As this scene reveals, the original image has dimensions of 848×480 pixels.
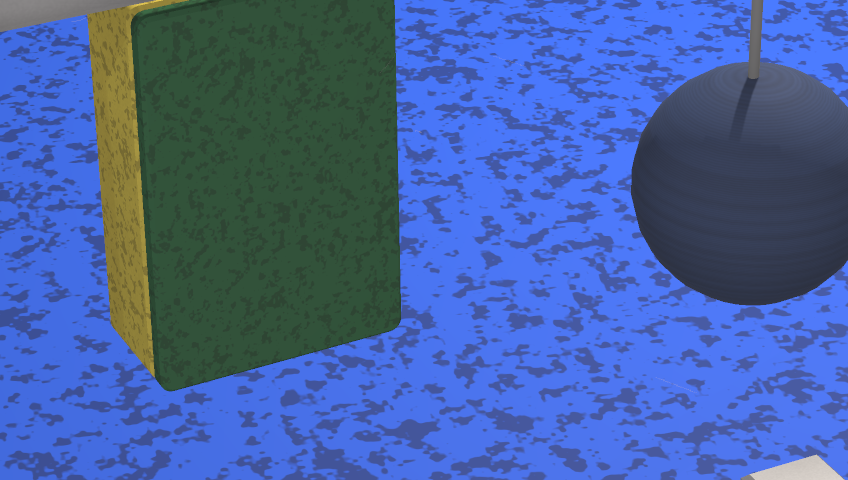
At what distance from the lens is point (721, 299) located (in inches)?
32.07

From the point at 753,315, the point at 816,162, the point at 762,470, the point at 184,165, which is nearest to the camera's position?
the point at 184,165

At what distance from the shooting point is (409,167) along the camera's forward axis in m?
1.194

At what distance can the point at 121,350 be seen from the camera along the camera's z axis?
1073 mm

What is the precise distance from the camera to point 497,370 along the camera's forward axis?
1.059 m

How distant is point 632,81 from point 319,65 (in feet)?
1.761

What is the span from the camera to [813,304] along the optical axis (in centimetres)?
109.8

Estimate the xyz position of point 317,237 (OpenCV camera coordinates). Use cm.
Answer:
(-2.7, -0.1, 75.9)

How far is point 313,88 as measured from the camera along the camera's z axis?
739 millimetres

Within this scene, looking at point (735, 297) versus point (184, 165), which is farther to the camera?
point (735, 297)

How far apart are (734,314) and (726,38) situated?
23.6 centimetres

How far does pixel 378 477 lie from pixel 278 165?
10.84 inches

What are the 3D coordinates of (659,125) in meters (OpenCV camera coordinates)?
(0.064, -0.031, 0.807)

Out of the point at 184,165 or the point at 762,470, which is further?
the point at 762,470

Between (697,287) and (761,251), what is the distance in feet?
0.091

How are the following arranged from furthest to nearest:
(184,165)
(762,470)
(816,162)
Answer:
(762,470), (816,162), (184,165)

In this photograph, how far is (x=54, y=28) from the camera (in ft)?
4.300

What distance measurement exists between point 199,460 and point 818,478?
0.208 m

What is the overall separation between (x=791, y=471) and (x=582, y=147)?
0.856ft

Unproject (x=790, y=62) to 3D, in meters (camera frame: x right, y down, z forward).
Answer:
(0.157, -0.076, 1.275)

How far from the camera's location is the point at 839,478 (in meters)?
0.976

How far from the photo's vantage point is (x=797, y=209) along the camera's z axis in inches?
31.03

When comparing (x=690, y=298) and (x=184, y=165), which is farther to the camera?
(x=690, y=298)
